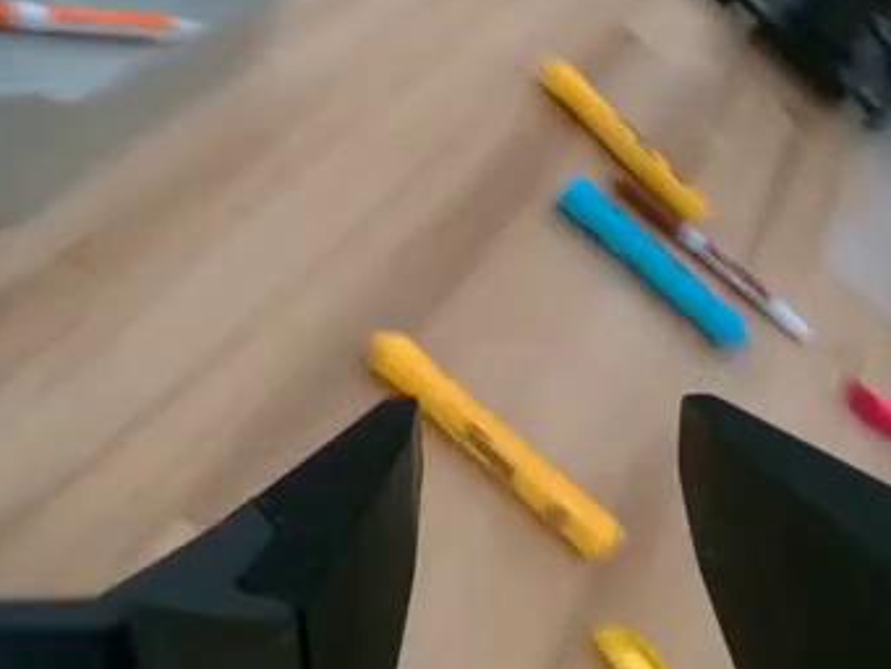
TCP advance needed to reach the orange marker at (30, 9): 26 centimeters
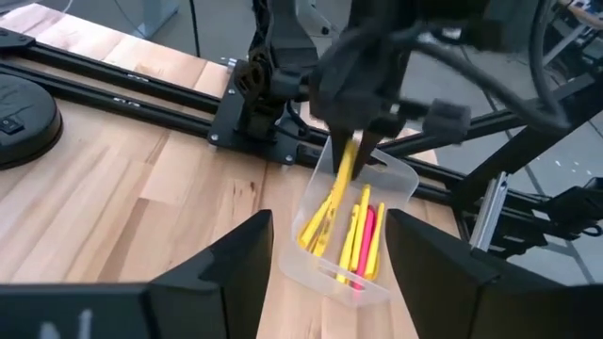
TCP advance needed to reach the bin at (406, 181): 31 centimeters
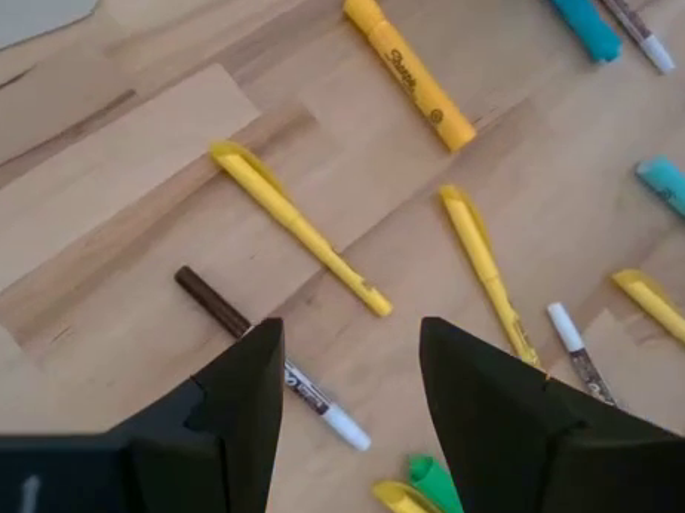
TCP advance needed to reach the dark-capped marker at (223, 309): 13 centimeters
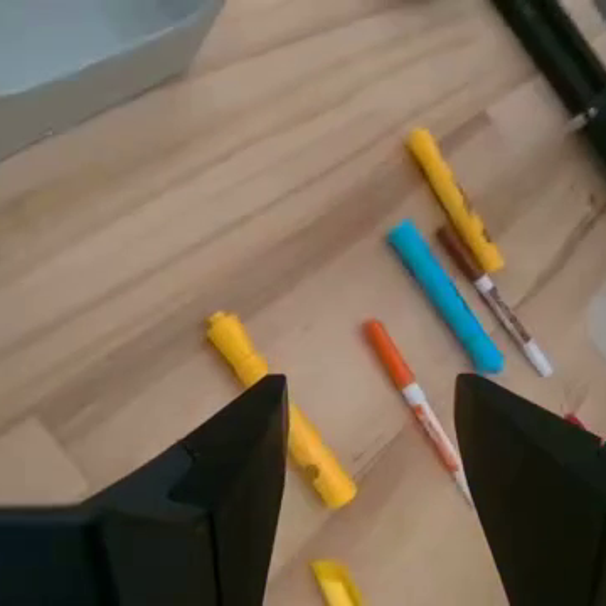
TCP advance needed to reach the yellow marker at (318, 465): 14 centimeters
